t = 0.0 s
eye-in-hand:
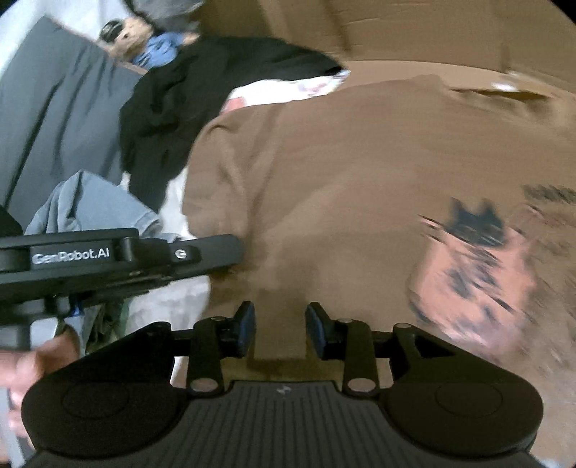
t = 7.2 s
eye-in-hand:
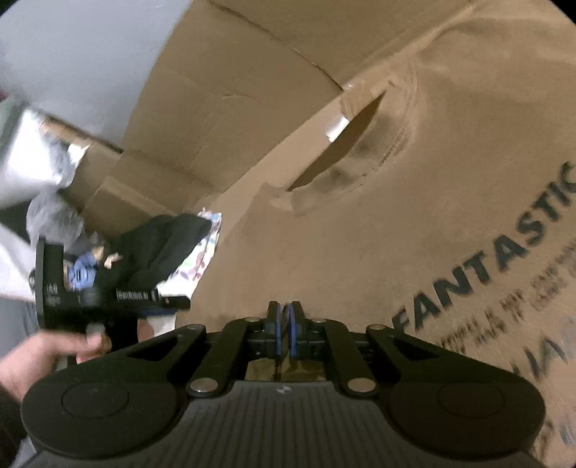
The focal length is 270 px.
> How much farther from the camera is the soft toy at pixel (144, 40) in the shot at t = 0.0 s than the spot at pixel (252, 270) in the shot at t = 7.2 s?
17.5 cm.
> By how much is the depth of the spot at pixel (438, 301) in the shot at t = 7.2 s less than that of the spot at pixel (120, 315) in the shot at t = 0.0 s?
15.8 cm.
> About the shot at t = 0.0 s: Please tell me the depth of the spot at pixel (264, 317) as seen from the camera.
18.3 cm.
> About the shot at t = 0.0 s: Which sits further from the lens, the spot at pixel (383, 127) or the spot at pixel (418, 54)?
The spot at pixel (418, 54).
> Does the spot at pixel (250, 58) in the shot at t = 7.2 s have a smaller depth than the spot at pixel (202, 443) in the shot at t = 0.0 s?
No.
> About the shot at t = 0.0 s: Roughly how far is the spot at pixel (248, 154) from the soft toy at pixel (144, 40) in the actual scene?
46.8 cm.
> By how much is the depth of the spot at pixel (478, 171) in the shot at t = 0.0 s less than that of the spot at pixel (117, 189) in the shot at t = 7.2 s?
29.1 cm.
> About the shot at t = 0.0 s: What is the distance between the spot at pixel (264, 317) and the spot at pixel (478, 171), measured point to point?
20.0 cm.
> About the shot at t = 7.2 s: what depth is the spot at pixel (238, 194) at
42.8 cm.
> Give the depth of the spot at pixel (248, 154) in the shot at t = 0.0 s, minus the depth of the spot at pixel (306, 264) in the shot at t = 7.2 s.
9.6 cm.
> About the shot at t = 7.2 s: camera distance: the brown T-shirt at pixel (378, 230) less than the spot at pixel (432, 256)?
No.
